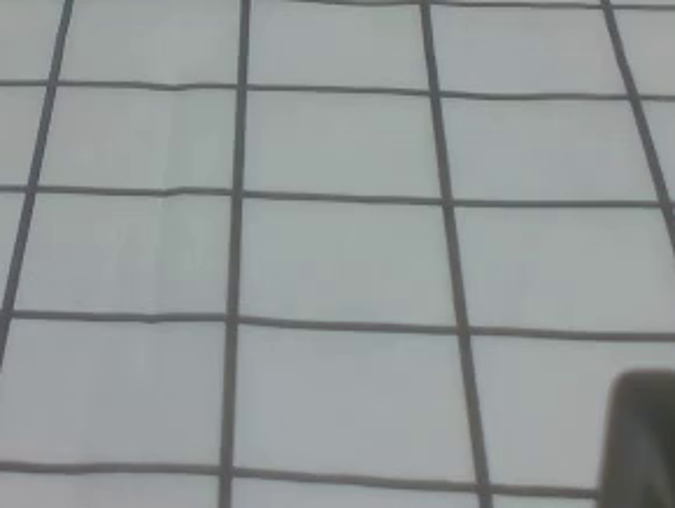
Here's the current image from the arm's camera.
Ranking the surface at [531, 43] and the surface at [482, 406] by distance from the camera, which comes out farther?
The surface at [531, 43]

What is the range offset of the surface at [275, 15] behind the surface at [550, 290]? In centimeters, please.
Approx. 6.5 cm

How far away does the surface at [131, 278] sit from the point where this was shot? In centimeters, please.
Approx. 30.2 cm

